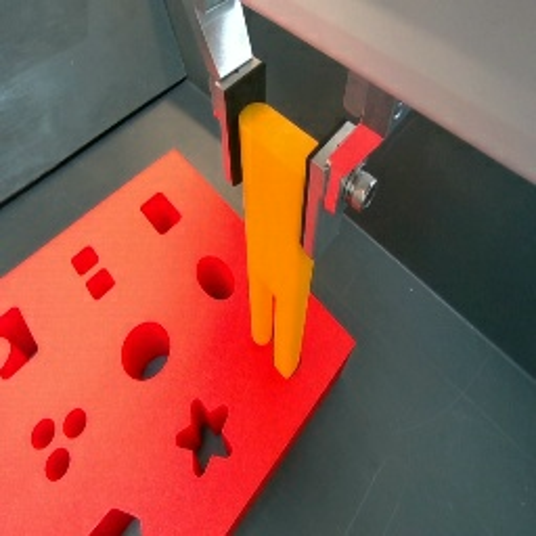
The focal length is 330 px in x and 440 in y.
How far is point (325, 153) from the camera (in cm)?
11.2
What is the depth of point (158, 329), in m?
0.257
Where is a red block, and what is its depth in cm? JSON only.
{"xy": [126, 340], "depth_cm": 24.7}
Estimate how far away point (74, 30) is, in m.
0.391
